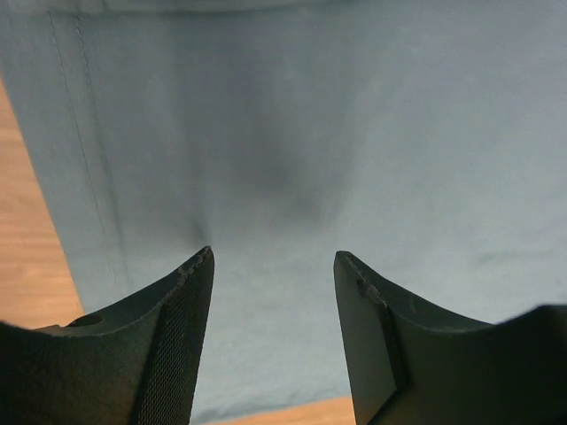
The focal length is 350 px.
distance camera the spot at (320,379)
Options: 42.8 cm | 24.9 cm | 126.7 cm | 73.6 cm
24.9 cm
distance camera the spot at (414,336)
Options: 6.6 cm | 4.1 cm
6.6 cm
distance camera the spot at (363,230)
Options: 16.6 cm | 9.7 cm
16.6 cm
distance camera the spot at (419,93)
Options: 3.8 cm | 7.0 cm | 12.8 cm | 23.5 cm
12.8 cm
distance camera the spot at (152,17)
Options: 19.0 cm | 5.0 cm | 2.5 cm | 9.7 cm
9.7 cm
